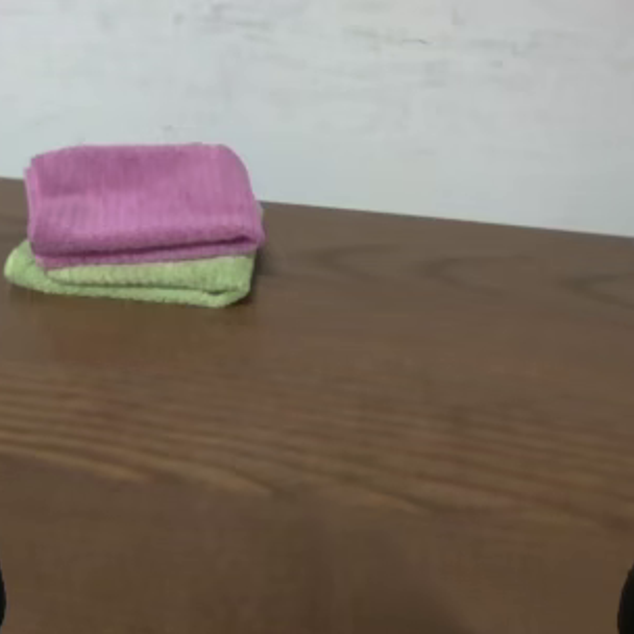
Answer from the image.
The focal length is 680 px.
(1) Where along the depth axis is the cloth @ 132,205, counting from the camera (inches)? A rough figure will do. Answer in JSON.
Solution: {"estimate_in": 18}
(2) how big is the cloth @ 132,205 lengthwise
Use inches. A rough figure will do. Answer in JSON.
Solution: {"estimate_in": 6}
